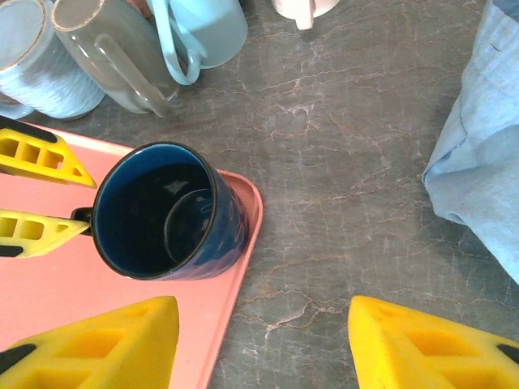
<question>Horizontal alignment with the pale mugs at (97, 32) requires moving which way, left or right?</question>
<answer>Pretty sure it's left.</answer>
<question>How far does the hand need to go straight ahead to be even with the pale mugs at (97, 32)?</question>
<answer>Roughly 215 mm.</answer>
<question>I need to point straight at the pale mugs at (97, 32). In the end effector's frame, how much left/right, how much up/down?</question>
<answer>Shift 133 mm to the left and 77 mm up.</answer>
